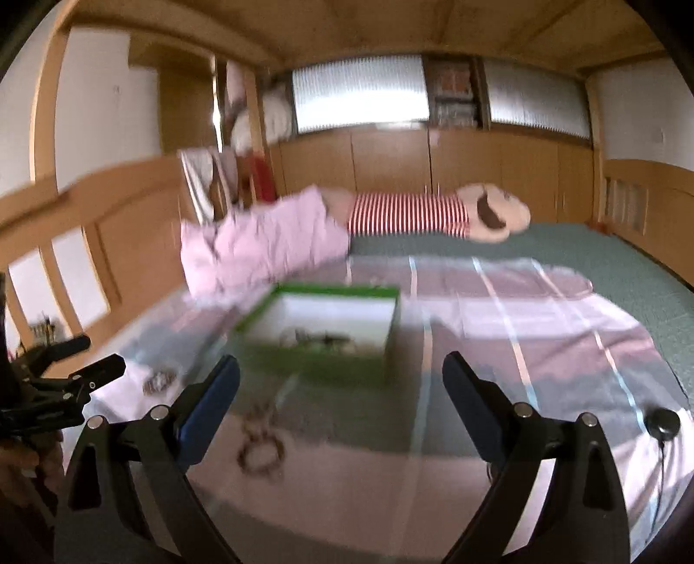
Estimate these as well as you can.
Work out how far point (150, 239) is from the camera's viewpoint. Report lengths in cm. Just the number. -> 64.7
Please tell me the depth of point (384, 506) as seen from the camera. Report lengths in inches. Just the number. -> 8.3
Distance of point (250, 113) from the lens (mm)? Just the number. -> 1157
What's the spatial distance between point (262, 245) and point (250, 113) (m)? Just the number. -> 0.912
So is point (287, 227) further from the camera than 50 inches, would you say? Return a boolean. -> false
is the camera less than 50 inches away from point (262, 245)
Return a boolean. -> true
